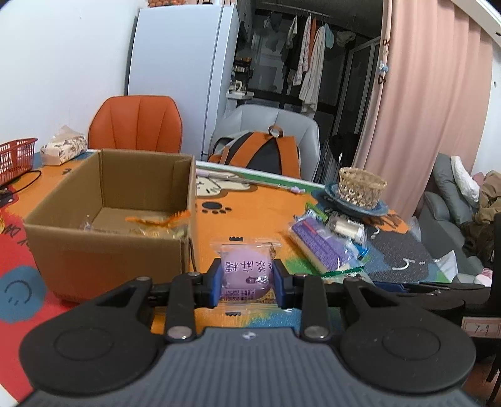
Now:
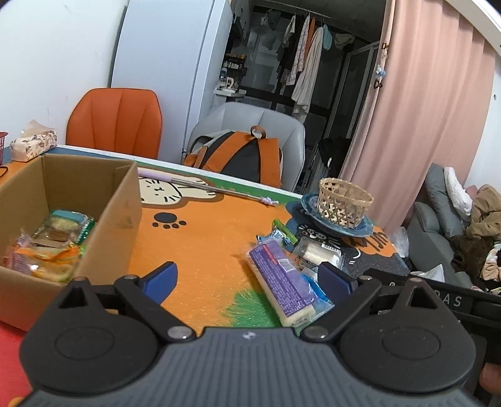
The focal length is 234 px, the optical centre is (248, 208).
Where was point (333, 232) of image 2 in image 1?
[355, 213]
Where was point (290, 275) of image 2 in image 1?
[328, 241]
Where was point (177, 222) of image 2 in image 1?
[223, 209]
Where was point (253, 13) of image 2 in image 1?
[255, 16]
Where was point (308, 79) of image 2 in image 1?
[314, 78]
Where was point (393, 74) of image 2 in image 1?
[395, 69]
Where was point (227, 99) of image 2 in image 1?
[238, 102]
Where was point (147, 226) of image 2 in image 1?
[199, 212]
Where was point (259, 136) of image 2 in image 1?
[277, 135]
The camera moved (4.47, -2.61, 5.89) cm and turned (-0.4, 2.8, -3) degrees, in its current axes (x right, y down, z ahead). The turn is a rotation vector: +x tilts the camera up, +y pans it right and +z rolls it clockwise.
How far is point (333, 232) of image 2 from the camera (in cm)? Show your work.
Match in image 1: (355, 213)
Lens distortion: too large to triangulate
Depth by eye ~ 40.4 cm
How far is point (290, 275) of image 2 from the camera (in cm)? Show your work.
Match in image 1: (328, 241)
Lens distortion: small
Without the rotation = (328, 241) rotated by (0.4, -2.8, 3) degrees = (314, 243)
Parallax in y = 243 - 275 = -32 px
Pixels from centre = 243 - 208 = 35 px
Depth = (focal length * move down - pixels from centre * move ahead) / parallax = (234 * (-2.61) - 35 * 5.89) / (-32) = (-610.74 - 206.15) / (-32) = -816.89 / (-32) = 25.5 cm
